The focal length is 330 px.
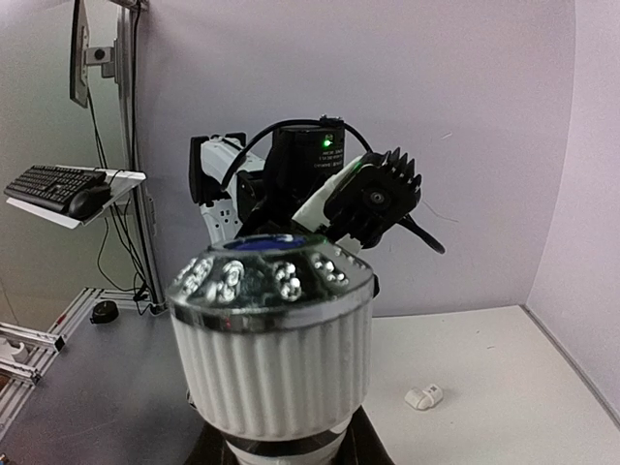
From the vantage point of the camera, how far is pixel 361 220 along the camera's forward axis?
182 millimetres

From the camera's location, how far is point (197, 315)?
0.053 meters

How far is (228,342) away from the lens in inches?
2.08

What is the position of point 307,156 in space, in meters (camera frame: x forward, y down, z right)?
(0.254, -0.059, 0.004)

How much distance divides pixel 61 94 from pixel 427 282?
130.0 centimetres

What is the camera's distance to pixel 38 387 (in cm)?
50.2

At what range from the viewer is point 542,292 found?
2.611ft

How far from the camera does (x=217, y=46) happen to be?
594mm

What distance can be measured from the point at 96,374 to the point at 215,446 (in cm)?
70.8

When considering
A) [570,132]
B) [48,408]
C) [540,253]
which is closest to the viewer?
[48,408]

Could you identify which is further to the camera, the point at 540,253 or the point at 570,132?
the point at 540,253

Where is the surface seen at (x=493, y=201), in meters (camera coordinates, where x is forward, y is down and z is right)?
(0.746, -0.079, 0.480)

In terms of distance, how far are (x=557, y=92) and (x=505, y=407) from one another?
2.524 ft

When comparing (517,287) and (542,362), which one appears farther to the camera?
(517,287)

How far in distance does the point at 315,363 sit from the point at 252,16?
70.1cm

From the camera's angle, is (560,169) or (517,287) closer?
(560,169)

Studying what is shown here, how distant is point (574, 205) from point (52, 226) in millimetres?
1743

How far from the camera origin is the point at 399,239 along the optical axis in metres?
0.770

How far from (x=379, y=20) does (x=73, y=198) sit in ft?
2.399

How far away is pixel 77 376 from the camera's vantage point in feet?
1.831

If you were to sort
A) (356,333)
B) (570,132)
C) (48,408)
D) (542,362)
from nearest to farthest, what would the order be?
1. (356,333)
2. (48,408)
3. (542,362)
4. (570,132)

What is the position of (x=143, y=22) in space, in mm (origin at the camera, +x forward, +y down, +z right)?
(560, -449, -339)

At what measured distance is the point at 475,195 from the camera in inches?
29.07
